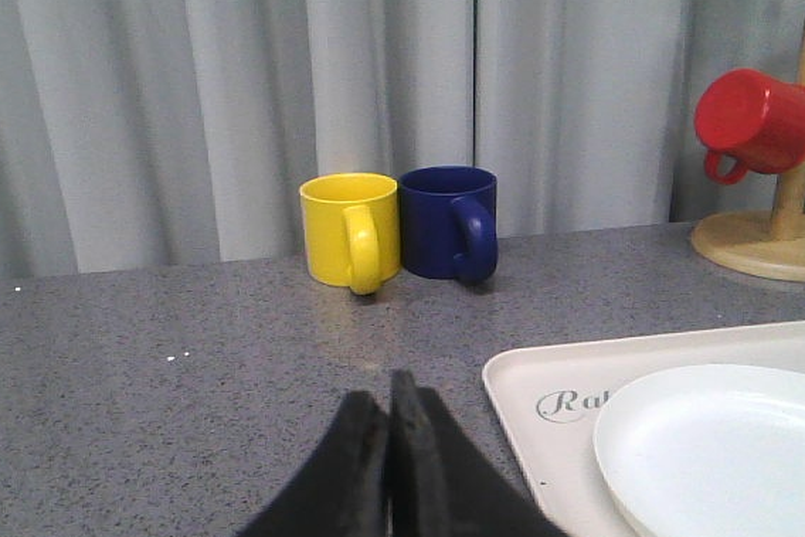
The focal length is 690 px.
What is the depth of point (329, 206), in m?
0.585
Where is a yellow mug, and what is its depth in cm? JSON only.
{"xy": [349, 208], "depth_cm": 57.9}
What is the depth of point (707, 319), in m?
0.530
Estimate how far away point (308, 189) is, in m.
0.632
